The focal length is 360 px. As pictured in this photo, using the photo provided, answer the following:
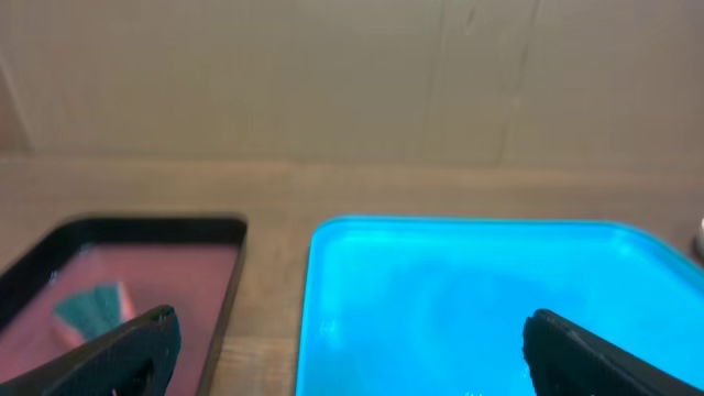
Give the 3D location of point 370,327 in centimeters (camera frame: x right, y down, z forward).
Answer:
(1.4, 11.0, 30.6)

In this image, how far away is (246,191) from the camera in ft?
1.68

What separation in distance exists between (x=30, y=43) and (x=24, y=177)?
20.0cm

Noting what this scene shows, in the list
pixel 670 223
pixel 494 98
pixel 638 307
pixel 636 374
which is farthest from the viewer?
pixel 494 98

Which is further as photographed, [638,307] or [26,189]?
[26,189]

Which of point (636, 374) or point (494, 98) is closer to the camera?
point (636, 374)

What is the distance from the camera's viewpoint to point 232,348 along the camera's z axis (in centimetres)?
28.4

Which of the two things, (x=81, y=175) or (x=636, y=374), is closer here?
(x=636, y=374)

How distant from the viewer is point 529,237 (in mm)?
434

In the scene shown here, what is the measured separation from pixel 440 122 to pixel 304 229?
12.53 inches

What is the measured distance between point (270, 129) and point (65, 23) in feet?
1.06

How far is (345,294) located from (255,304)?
0.08 m

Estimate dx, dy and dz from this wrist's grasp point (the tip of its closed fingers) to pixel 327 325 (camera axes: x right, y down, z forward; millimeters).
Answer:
(-22, 74, 210)

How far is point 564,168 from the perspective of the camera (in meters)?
0.64

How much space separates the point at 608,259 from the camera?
406 millimetres

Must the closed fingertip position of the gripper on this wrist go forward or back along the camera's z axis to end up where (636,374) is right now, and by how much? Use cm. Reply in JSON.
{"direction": "back", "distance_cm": 3.4}

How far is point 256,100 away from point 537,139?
19.25 inches

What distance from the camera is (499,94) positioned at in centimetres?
59.1

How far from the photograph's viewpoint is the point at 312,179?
55.6cm

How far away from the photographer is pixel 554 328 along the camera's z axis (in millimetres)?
83

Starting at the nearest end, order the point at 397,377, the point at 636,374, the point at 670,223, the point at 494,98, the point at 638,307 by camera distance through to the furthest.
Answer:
the point at 636,374
the point at 397,377
the point at 638,307
the point at 670,223
the point at 494,98

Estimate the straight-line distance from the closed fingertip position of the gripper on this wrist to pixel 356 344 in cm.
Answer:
21.2

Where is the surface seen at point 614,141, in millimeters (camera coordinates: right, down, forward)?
(472, -105, 639)

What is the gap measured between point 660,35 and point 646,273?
41.2 cm

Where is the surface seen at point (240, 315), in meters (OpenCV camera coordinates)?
(-0.100, 0.102, 0.314)

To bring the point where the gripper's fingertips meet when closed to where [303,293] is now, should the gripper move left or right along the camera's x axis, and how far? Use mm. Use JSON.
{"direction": "left", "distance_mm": 47}

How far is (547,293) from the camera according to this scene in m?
0.35
